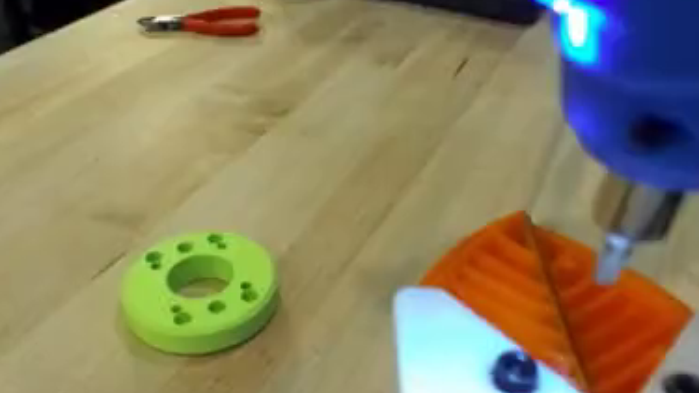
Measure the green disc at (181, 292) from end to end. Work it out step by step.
Real size ≈ 8.7 cm
Edge pixels: (122, 292), (276, 292)
Apparent size = 276 - 122 = 154 px
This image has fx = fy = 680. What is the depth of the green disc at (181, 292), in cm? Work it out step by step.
Distance = focal length × real size / apparent size = 680 × 8.7 / 154 = 38.4 cm
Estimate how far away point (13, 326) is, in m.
0.385
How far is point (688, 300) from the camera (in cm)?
42.1
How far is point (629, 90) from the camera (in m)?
0.080
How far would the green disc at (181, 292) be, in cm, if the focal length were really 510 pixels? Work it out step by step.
Distance = focal length × real size / apparent size = 510 × 8.7 / 154 = 28.8 cm
